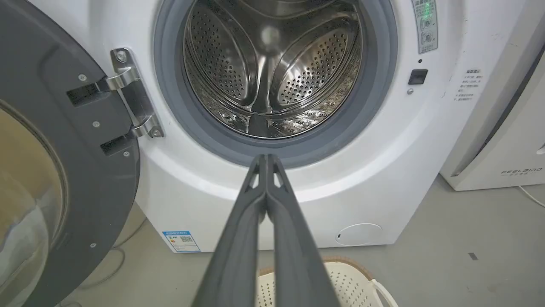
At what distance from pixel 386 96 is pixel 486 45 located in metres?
0.131

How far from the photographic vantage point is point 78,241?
0.295m

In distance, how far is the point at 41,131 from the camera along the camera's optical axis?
0.734ft

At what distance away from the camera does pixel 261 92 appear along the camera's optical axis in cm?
68.9

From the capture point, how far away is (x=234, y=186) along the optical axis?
0.438m

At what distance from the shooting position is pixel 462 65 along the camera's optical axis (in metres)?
0.268

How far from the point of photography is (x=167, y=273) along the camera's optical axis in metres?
0.568

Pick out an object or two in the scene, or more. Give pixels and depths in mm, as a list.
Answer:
- shiny steel drum (273, 72): 676 mm
- washing machine (383, 171): 383 mm

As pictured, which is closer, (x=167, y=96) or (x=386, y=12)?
(x=386, y=12)

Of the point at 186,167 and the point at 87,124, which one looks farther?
the point at 186,167

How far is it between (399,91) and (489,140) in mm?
533

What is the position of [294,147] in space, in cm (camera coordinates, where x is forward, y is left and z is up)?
(42.2, -4.9, 0.1)

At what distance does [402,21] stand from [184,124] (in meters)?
0.345

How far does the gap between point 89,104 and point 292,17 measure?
0.536 meters

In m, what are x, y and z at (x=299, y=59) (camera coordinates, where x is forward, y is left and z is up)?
(0.654, -0.096, 0.279)

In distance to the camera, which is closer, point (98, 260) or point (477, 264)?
point (98, 260)

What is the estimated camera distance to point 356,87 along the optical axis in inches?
13.90

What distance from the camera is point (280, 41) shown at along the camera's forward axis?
0.620 m
